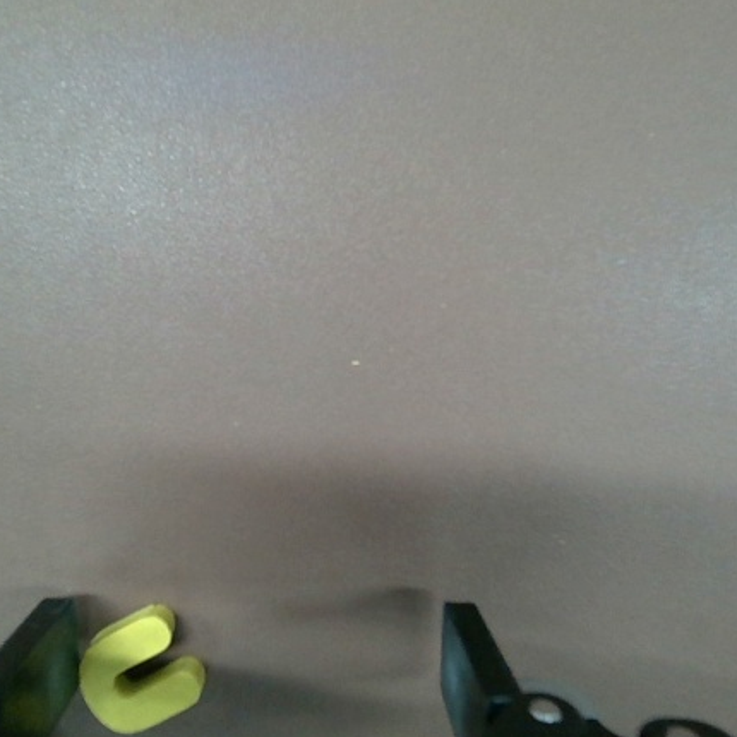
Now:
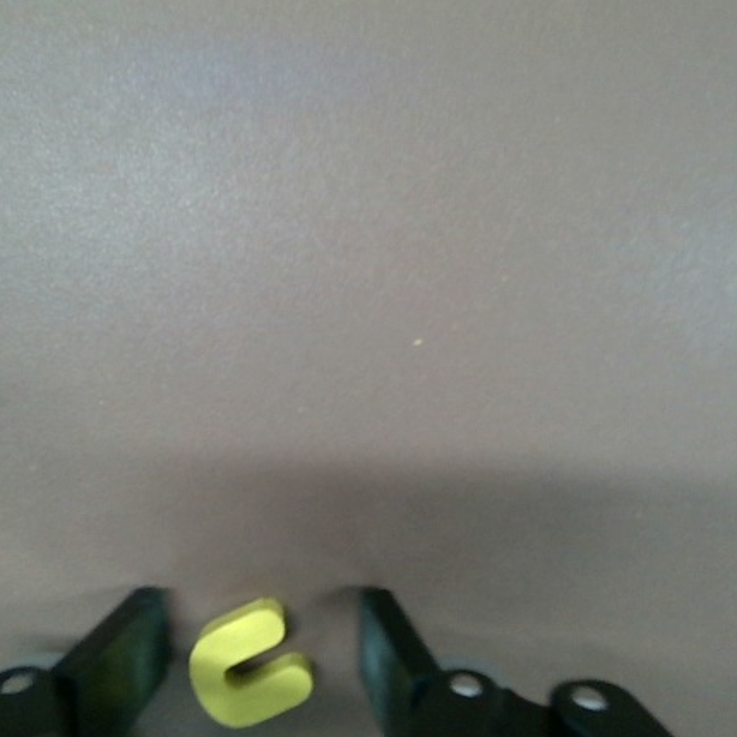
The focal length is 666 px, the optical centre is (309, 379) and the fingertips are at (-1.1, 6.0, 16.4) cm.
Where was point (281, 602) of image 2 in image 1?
[174, 608]
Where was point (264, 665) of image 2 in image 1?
[157, 670]
